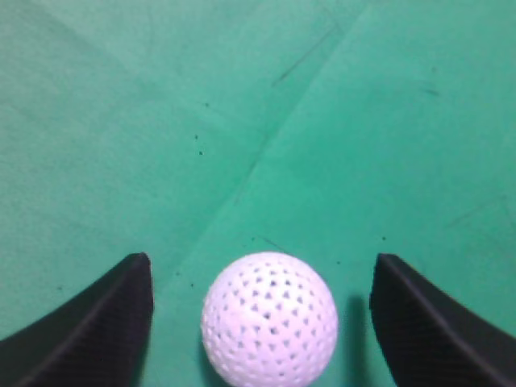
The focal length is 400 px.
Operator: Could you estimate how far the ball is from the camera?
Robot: 10.2 centimeters
